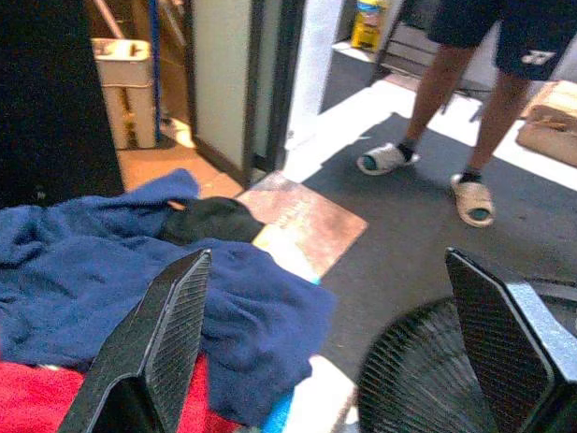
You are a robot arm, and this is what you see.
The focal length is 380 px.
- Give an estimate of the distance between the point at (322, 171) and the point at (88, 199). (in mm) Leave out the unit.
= 913
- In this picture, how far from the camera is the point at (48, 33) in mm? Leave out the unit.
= 303
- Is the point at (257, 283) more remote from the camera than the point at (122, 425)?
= yes
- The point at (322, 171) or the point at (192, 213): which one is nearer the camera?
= point at (192, 213)
